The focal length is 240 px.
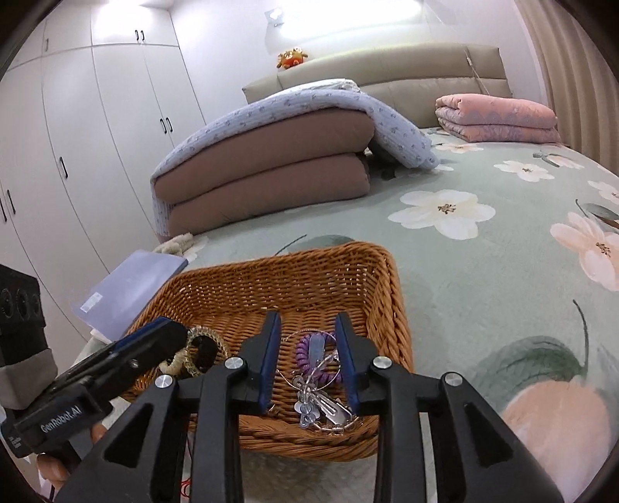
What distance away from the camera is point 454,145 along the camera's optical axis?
753 millimetres

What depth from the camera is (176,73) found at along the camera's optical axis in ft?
4.258

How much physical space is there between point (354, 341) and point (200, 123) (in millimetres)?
2180

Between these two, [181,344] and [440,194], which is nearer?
[181,344]

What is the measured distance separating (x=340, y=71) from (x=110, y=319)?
1.652 meters

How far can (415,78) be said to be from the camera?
1.072 meters

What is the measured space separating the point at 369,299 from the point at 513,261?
0.651 feet

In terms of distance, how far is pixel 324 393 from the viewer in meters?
0.155

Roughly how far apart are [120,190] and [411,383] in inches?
59.74

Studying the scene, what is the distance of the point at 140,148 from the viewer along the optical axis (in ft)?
3.656

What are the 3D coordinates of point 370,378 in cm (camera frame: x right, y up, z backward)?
(2.2, -4.3, -7.4)

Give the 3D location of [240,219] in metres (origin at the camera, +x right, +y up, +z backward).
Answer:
(-0.182, 0.101, -0.609)

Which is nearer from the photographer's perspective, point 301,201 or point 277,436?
point 277,436

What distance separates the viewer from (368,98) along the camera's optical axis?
1.427 ft

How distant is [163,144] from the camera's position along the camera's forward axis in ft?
4.266

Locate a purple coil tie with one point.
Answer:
[305,354]

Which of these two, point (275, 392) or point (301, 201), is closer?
point (275, 392)

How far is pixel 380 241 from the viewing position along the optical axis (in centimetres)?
34.5
